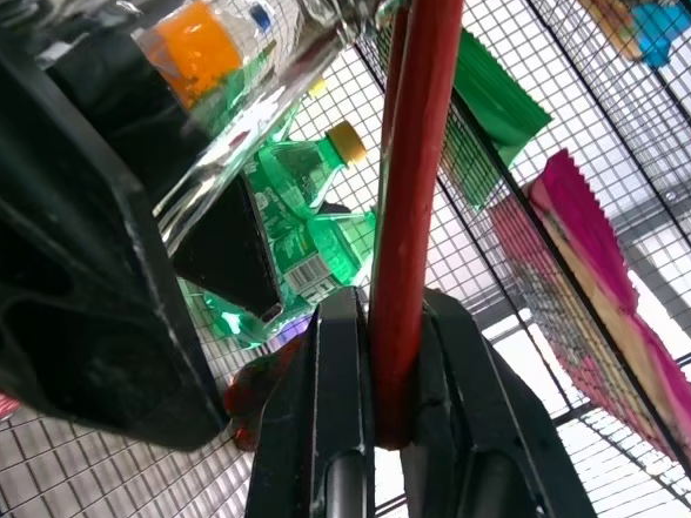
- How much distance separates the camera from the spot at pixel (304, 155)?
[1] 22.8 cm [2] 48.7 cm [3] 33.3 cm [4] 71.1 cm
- [3] 33.3 cm
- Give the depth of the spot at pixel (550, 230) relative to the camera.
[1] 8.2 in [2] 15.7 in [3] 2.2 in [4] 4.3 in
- [1] 8.2 in
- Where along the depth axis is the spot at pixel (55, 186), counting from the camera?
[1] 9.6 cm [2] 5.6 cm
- [2] 5.6 cm
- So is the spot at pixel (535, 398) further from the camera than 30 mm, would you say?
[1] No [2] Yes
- [2] Yes
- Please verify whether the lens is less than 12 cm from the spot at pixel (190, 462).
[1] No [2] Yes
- [1] No
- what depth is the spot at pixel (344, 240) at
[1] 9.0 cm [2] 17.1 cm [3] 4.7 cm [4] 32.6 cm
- [4] 32.6 cm
